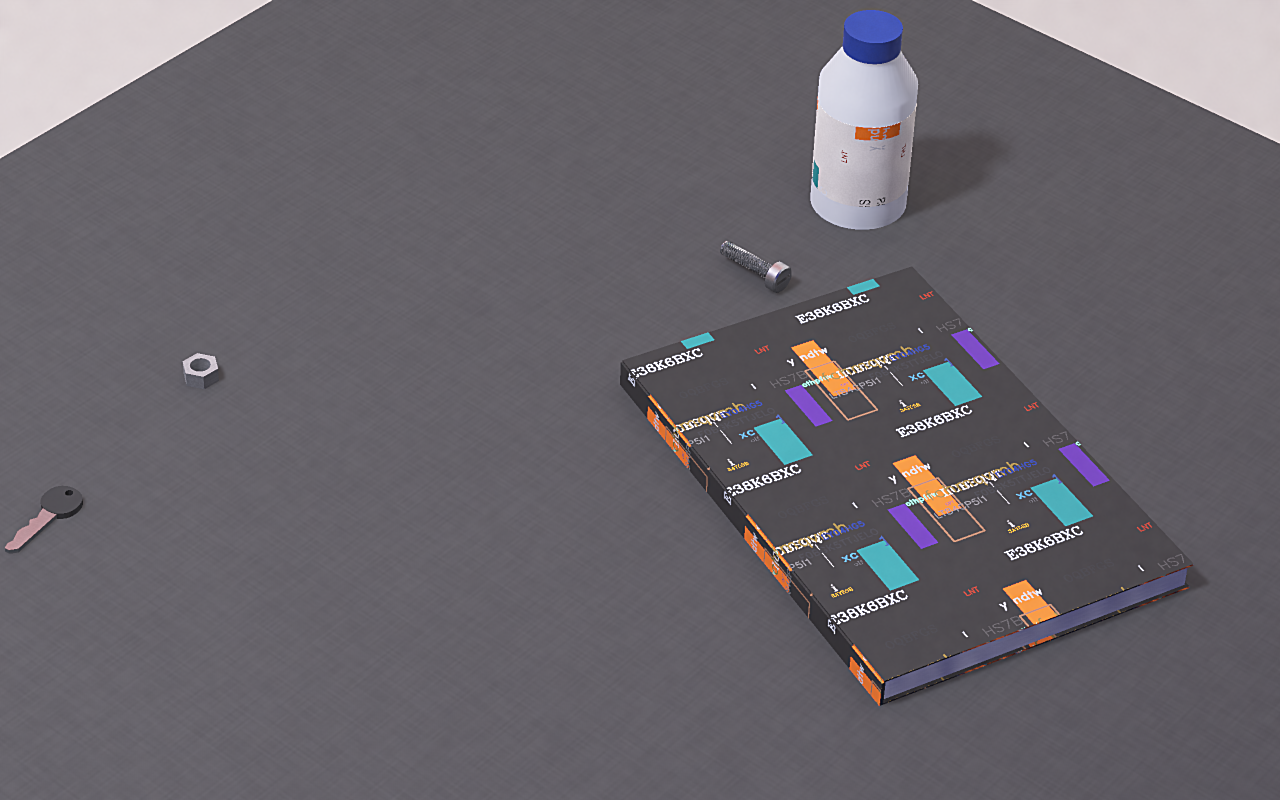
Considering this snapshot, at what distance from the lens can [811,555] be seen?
152.1cm

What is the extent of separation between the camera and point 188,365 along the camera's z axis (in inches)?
63.88

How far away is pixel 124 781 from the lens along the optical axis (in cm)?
142.4

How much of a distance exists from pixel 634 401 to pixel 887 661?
22.3cm

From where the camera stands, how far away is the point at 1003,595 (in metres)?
1.504

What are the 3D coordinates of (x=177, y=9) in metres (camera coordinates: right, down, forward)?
(-0.432, -0.365, 3.070)

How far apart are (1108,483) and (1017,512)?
50 millimetres

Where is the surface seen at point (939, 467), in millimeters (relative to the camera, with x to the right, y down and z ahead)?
(143, 32, 1569)

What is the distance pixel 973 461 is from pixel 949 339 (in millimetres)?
91

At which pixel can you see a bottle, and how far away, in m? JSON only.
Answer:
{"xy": [864, 126], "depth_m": 1.690}

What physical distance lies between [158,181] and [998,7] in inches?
59.28

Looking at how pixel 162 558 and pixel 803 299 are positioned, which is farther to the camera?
pixel 803 299

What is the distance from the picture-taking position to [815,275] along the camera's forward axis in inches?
67.06

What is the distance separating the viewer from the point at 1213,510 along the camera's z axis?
157.4 centimetres

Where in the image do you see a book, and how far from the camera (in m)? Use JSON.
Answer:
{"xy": [902, 482], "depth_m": 1.560}

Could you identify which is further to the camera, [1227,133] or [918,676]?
[1227,133]

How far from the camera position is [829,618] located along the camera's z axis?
58.69 inches

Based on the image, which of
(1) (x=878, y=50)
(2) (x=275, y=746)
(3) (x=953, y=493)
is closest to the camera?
(2) (x=275, y=746)

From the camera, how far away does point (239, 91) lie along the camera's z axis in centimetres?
181.4
